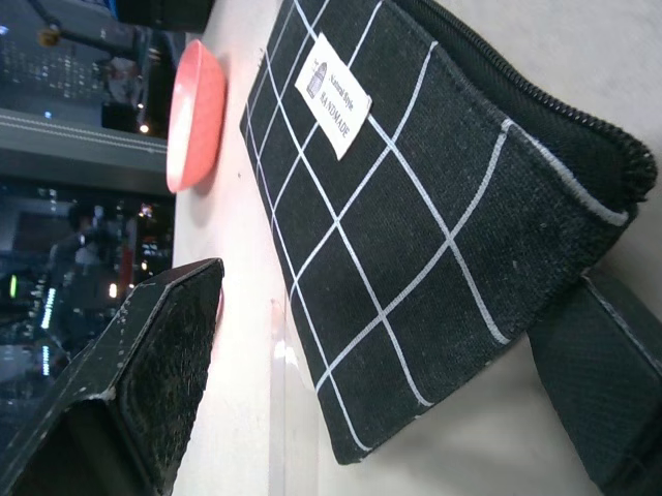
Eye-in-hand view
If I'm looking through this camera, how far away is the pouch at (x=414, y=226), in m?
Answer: It's 0.107 meters away.
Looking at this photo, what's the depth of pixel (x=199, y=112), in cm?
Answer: The camera is 35.6 centimeters from pixel (x=199, y=112).
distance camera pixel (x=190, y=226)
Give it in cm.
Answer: Depth: 42.9 centimeters.
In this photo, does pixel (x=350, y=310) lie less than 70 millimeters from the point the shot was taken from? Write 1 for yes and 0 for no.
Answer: 0
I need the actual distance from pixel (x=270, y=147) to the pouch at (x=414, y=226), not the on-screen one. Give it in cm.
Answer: The distance is about 11.5 centimeters.
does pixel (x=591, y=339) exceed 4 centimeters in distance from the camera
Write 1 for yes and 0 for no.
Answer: 1
